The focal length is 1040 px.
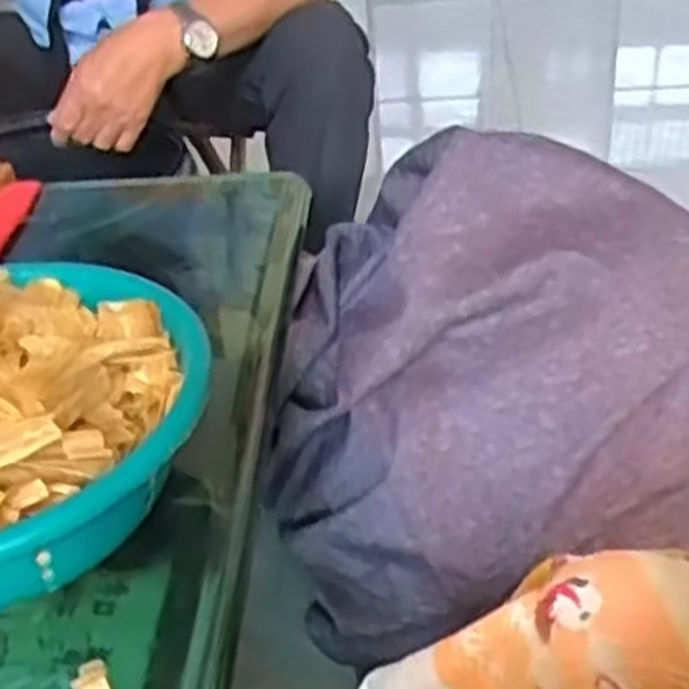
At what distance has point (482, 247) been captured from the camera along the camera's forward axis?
81.5cm

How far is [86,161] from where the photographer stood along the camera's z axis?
4.148ft

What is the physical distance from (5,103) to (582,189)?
79.7 centimetres

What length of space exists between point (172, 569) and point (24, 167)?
1.906 ft

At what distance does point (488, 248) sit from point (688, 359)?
0.576ft

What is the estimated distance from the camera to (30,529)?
46.2cm

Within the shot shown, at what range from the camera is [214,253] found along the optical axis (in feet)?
4.988

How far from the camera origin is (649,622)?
428 millimetres

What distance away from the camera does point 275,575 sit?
1.143m

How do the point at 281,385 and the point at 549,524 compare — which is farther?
the point at 281,385

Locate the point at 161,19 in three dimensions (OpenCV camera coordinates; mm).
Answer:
(-186, -330, 1070)

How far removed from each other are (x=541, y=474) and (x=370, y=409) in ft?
0.447

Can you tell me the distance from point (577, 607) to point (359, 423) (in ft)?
1.146

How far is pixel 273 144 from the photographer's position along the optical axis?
1306mm

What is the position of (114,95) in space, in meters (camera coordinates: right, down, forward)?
(-0.228, -0.246, 1.043)

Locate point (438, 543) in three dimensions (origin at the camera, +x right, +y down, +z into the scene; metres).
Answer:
(0.070, 0.147, 0.757)

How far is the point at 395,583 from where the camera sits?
0.804 m

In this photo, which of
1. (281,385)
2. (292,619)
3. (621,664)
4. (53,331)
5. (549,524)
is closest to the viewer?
(621,664)

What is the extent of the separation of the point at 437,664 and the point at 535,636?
2.60 inches

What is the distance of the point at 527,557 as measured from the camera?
2.438ft

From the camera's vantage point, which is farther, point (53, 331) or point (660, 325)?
point (660, 325)

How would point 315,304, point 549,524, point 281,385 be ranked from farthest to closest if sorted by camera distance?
point 315,304 > point 281,385 > point 549,524

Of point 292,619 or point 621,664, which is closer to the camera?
point 621,664
